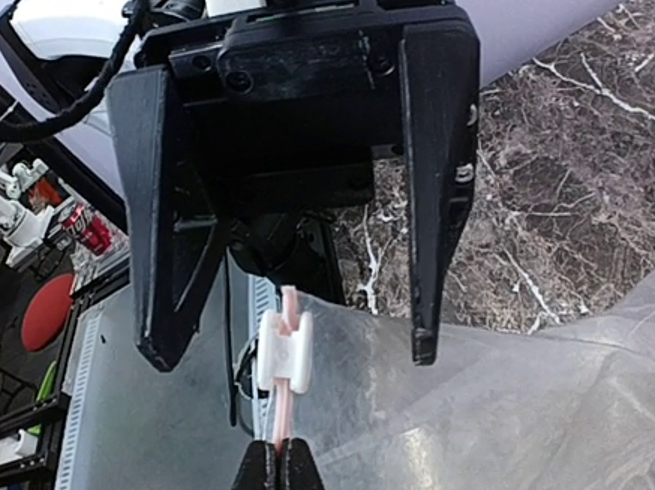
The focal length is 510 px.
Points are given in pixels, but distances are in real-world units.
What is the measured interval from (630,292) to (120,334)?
709 millimetres

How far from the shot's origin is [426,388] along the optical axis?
44.0cm

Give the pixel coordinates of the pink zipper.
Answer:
(288, 417)

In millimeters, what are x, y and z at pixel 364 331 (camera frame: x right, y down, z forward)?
(39, 89, 524)

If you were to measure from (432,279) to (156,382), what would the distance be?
62.3 centimetres

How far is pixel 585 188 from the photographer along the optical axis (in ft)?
1.574

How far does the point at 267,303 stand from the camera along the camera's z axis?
63.4cm

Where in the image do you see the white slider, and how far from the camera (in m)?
(285, 352), 0.105 m

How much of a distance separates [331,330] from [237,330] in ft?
0.479

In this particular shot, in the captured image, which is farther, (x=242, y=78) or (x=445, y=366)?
(x=445, y=366)

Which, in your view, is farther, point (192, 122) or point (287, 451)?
point (192, 122)

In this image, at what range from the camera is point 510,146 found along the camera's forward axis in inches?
22.45

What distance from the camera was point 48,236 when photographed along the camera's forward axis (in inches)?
46.17

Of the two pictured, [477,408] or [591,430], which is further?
[477,408]

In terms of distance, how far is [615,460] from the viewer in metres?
0.307

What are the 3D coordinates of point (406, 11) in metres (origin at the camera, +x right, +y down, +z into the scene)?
(0.023, -0.064, 0.131)

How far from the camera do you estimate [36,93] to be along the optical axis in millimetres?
418

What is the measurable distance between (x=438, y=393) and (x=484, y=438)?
0.063 m

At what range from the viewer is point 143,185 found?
121 mm
